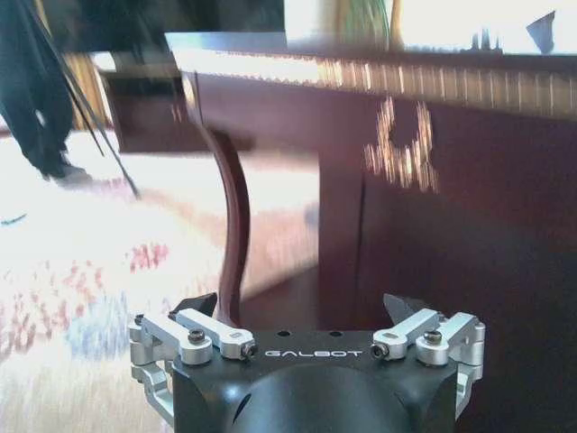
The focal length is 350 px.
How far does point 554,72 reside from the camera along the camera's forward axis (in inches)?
10.00

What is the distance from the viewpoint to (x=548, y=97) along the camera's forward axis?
0.261m

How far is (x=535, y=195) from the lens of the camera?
0.974 feet

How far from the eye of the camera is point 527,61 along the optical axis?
0.863ft
